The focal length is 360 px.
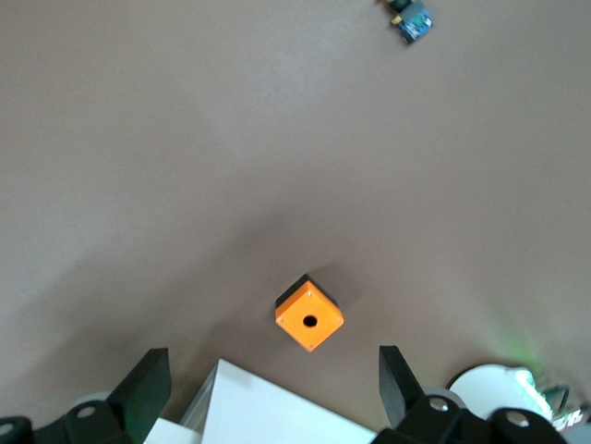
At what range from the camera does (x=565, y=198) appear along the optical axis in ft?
1.878

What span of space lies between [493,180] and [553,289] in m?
0.234

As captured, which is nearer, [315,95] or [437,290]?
[315,95]

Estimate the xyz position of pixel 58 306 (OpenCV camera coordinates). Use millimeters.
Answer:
(-384, 134, 569)

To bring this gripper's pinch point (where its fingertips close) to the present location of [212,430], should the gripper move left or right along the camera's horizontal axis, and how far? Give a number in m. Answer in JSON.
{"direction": "left", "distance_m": 0.098}

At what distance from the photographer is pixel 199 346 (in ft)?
1.976

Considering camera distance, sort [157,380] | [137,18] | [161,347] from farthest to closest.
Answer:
[161,347], [137,18], [157,380]

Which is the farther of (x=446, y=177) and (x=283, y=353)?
(x=283, y=353)

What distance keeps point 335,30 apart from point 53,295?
1.927 feet

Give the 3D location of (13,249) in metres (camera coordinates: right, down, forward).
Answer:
(-0.435, 0.039, 0.541)

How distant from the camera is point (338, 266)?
580mm

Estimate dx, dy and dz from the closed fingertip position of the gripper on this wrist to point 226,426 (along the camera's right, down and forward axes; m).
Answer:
(-0.084, 0.213, 0.313)

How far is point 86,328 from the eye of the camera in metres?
0.582

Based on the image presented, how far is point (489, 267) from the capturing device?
0.597 metres

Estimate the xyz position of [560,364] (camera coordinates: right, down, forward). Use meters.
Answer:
(0.490, 0.263, 0.658)

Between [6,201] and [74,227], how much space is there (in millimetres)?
99

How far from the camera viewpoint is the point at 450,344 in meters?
0.631

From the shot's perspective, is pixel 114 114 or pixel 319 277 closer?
pixel 114 114

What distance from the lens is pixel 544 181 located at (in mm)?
563

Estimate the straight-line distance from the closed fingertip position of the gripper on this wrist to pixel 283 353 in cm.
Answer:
48.1

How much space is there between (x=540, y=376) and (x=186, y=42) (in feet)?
2.710

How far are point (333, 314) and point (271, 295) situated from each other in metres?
0.111

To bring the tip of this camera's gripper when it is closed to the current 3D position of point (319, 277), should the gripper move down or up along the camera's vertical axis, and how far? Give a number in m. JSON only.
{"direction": "down", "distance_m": 0.029}

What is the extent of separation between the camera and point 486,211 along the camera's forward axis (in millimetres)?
570

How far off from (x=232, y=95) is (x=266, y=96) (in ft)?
0.157

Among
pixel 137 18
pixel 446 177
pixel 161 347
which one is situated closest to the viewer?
pixel 137 18

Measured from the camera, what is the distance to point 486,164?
1.803 feet
